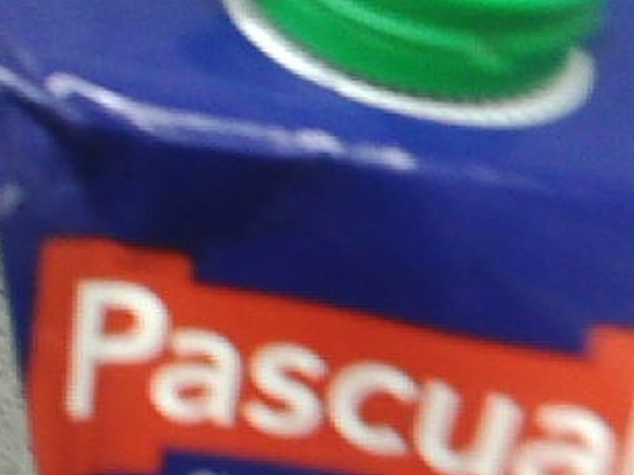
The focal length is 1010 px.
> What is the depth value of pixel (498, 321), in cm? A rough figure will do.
about 7 cm
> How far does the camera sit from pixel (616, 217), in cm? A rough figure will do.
about 7 cm
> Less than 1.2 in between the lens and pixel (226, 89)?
no
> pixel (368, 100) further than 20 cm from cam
no
